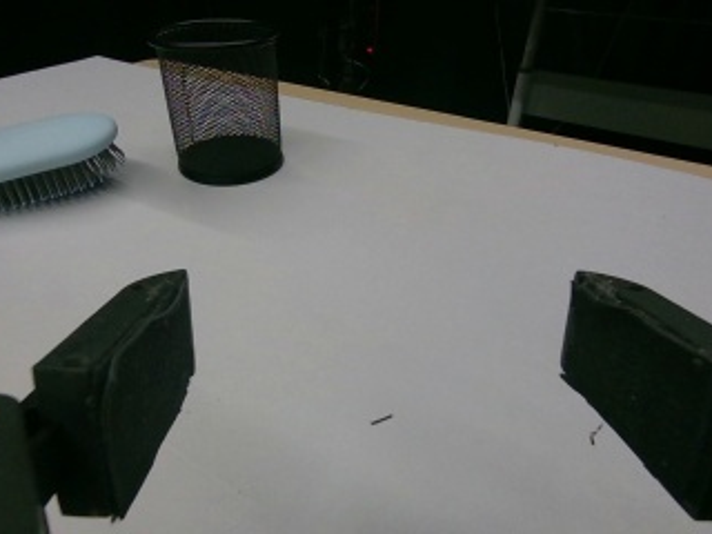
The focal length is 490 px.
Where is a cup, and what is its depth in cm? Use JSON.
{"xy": [216, 52], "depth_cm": 30.2}
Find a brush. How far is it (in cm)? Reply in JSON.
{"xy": [30, 163], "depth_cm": 31.6}
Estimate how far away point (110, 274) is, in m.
0.271
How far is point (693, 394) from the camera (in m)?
0.067
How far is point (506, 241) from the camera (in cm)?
30.1
